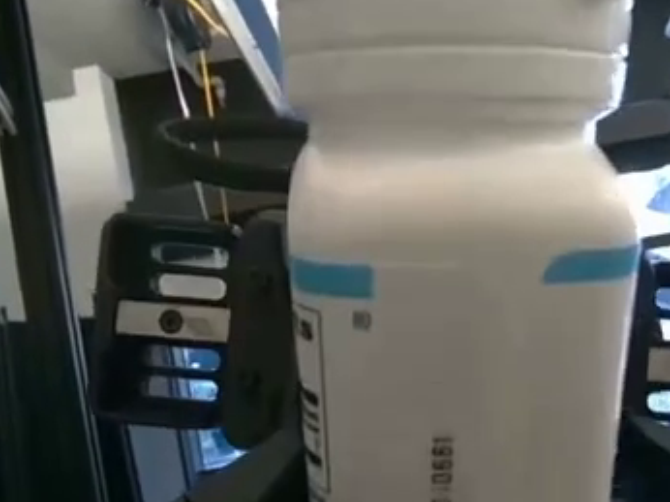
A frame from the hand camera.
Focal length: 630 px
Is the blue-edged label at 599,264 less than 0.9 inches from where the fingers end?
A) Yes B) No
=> B
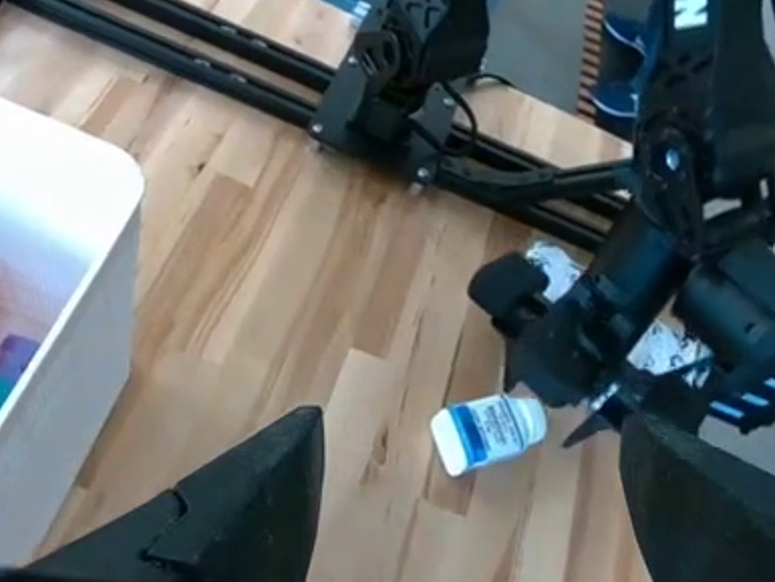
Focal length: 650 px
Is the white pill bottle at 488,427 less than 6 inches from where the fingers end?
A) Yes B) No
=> B
